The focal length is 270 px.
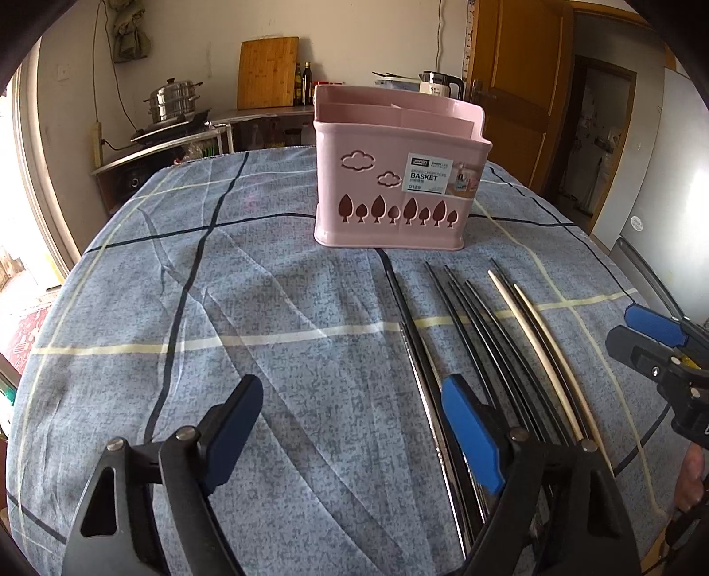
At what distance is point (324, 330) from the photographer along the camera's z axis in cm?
17.2

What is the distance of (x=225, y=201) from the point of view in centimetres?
29.4

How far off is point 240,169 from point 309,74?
1203 millimetres

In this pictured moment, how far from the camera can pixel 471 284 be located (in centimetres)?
21.2

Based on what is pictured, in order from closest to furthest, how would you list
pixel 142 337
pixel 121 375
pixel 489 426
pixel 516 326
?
pixel 489 426 < pixel 121 375 < pixel 142 337 < pixel 516 326

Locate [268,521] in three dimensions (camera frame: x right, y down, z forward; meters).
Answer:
(-0.038, 0.099, 0.092)

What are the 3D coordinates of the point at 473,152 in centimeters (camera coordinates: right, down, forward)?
(9.9, -12.3, 17.9)

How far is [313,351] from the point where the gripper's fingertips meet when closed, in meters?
0.037

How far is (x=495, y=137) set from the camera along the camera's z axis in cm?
116.2

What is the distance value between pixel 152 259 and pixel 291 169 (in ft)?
0.815

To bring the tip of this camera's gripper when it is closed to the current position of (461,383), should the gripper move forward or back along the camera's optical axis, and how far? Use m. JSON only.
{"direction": "back", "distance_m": 0.029}

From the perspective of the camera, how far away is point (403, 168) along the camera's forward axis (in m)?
0.192

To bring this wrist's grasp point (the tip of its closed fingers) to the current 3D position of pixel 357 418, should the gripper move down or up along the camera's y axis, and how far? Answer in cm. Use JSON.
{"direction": "down", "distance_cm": 2.4}

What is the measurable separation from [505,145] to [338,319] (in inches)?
65.46

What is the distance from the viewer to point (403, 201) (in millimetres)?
215

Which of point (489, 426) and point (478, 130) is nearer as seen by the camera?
point (489, 426)

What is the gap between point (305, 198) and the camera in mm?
299

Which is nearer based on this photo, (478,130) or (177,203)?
(478,130)

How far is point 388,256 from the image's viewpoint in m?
0.229

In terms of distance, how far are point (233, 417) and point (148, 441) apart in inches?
3.40

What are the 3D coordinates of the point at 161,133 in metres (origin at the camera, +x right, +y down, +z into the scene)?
(-0.819, -0.742, 0.789)

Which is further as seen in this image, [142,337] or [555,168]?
[555,168]

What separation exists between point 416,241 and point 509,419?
0.172 meters

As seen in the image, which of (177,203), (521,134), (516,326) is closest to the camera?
(516,326)

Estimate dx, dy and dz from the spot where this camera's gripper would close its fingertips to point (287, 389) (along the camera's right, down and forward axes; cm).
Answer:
(-3.4, 1.2, 1.1)

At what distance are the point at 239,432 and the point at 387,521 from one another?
7.9 cm

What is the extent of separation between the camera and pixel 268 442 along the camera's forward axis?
0.392ft
